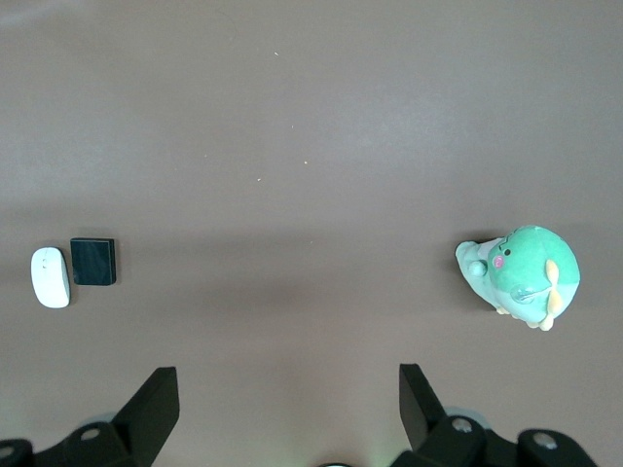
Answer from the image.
Prompt: Guess how far the spot at (328,53) is from the lens. (in centimetres)
Response: 58.9

Prompt: Give me the depth of the spot at (121,180). (in centimetres)
Response: 64.9

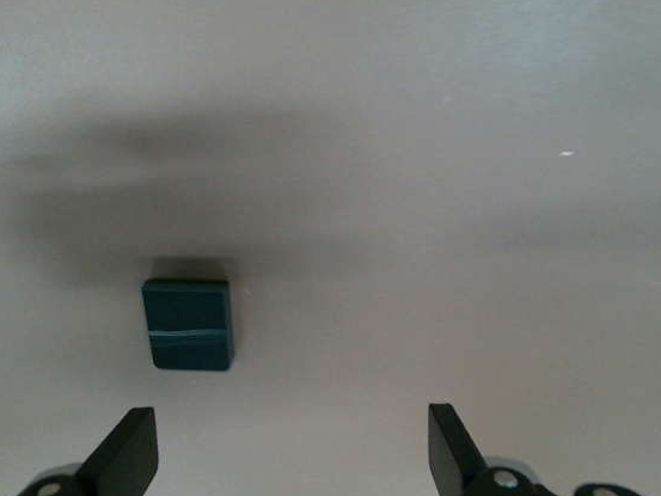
Prompt: Guess how far the spot at (403,354) is from the lens. (in centimetres)
Response: 41.1

Prompt: Give me the depth of the spot at (379,286). (in centimetres)
Response: 38.8

